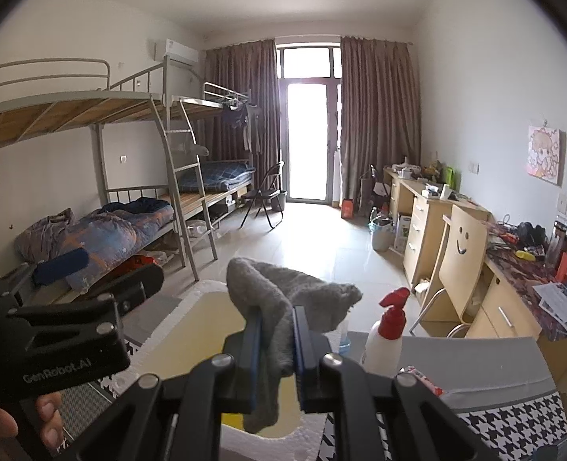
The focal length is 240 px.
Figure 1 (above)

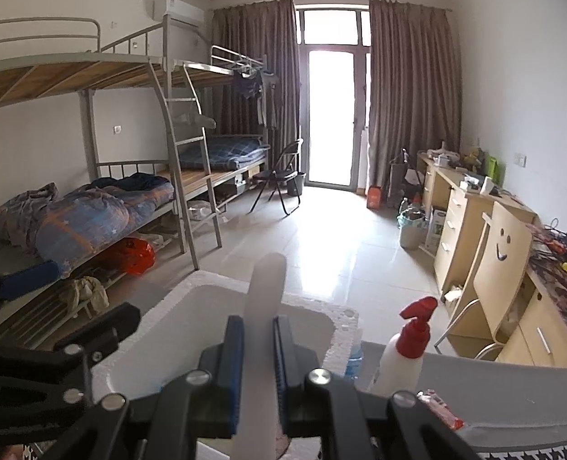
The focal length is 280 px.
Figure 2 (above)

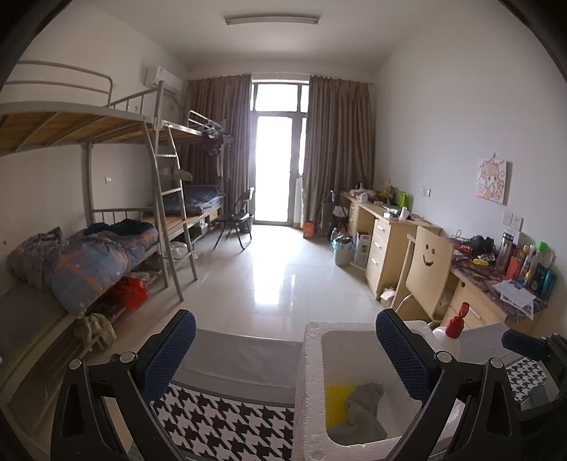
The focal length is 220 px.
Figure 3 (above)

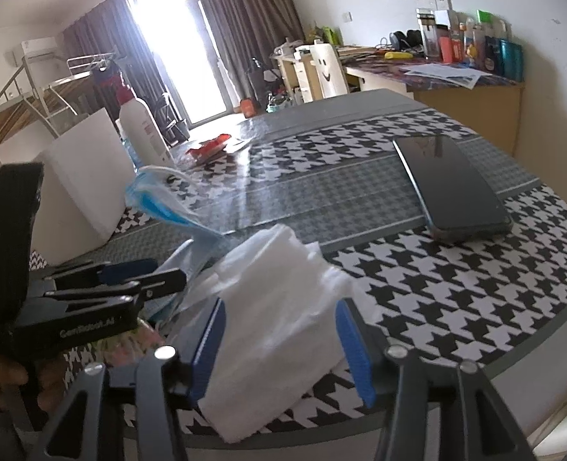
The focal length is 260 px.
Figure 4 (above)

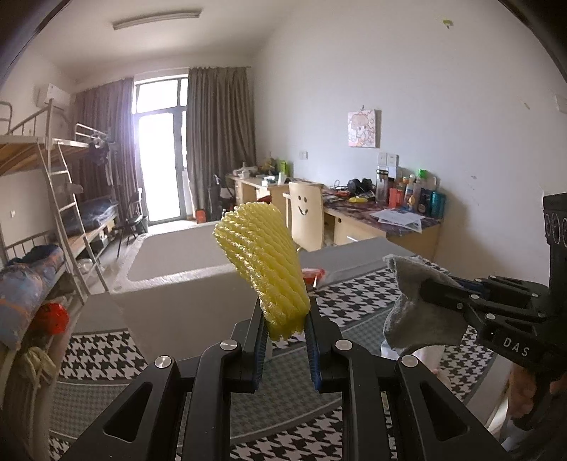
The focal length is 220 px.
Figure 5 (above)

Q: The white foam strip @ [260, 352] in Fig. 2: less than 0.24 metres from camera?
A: Yes
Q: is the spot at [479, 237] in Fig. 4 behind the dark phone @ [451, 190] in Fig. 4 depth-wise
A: No
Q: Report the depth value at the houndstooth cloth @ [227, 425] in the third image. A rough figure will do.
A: From where the picture was taken, the houndstooth cloth @ [227, 425] in the third image is about 0.2 metres away.
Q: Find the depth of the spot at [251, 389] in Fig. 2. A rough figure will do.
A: From where the picture was taken, the spot at [251, 389] in Fig. 2 is about 0.1 metres away.
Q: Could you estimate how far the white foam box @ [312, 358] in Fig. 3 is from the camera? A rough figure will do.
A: Relative to the camera, the white foam box @ [312, 358] in Fig. 3 sits at a depth of 0.2 metres.
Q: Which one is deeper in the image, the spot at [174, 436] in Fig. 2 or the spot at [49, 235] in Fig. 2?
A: From the camera's viewpoint, the farther of the spot at [49, 235] in Fig. 2 and the spot at [174, 436] in Fig. 2 is the spot at [49, 235] in Fig. 2.
